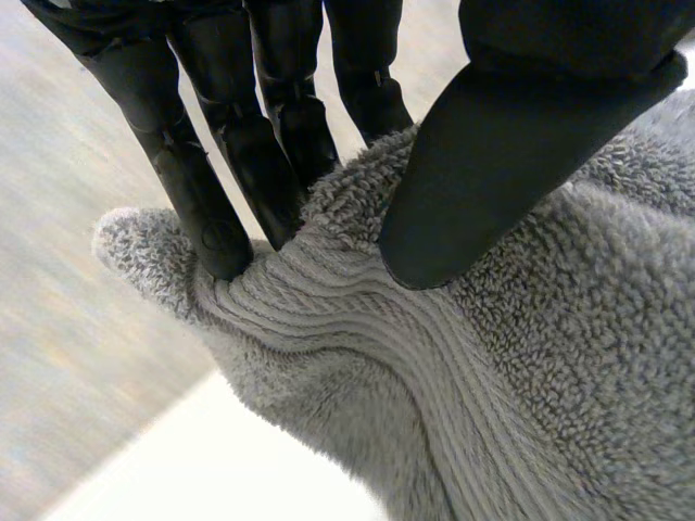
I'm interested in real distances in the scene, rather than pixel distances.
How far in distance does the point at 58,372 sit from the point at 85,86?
34.0 centimetres

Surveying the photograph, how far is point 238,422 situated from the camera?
0.452 meters

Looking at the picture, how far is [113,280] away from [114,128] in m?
0.184

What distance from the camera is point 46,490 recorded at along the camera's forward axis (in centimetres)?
51.3

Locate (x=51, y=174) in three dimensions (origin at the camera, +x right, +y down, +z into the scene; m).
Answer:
(-0.340, -0.103, 0.484)

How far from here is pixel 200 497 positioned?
1.256ft

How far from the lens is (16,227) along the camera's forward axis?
1.555 ft

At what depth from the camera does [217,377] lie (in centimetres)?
56.9

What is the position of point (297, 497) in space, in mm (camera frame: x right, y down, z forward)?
(-39, 179, 324)

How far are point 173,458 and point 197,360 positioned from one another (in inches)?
5.73

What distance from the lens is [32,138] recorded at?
47.2 centimetres

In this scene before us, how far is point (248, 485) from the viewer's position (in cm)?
36.2

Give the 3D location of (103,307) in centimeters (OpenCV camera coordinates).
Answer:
(-30.2, 5.4, 52.2)

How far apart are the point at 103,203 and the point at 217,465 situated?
1.091 ft

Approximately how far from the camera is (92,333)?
519mm

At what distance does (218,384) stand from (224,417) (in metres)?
0.079

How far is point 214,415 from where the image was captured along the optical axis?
49.1 cm

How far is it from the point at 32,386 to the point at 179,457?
0.671ft
